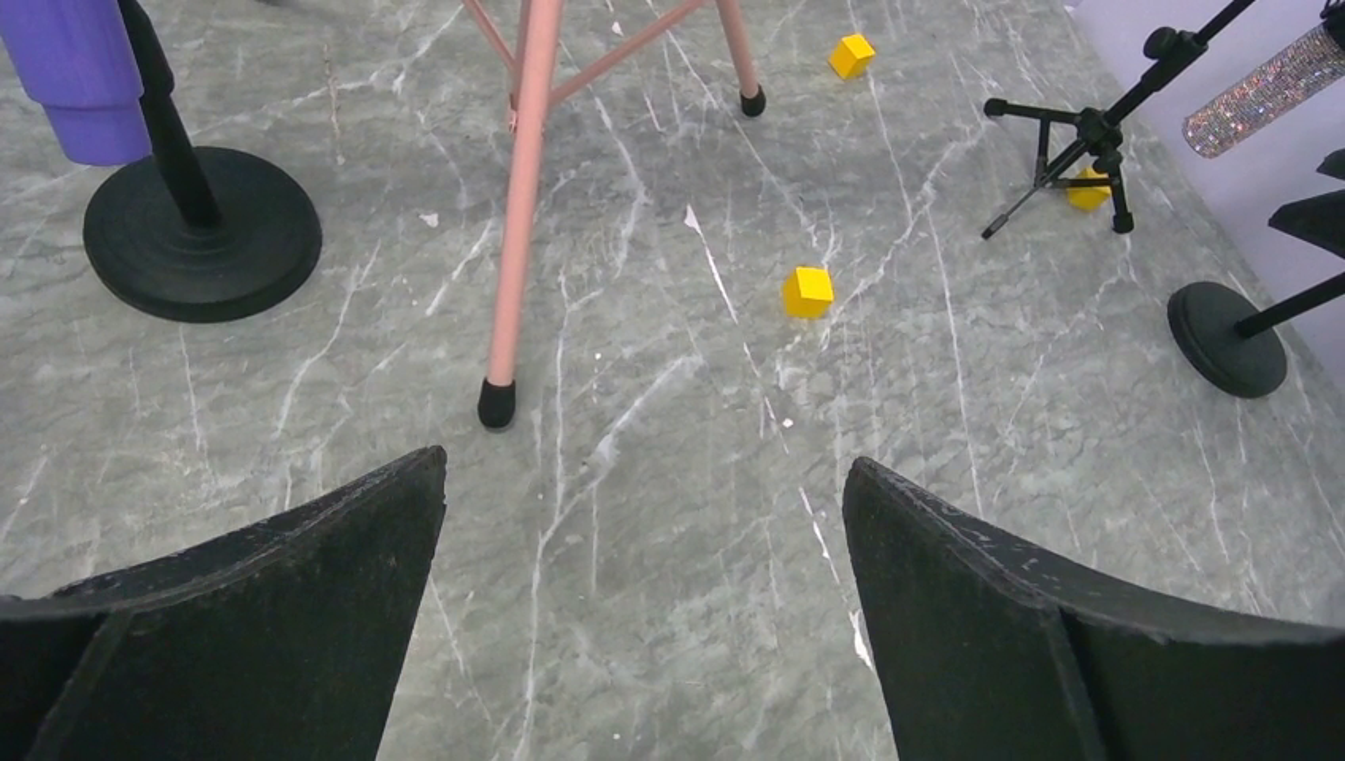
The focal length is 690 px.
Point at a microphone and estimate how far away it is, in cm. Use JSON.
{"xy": [1304, 67], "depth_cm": 47.5}
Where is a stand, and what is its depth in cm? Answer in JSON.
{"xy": [203, 229], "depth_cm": 36.0}
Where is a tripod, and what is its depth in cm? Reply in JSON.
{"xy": [1174, 48], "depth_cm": 49.5}
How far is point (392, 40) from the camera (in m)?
0.482
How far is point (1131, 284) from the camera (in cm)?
61.7
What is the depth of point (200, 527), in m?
0.318
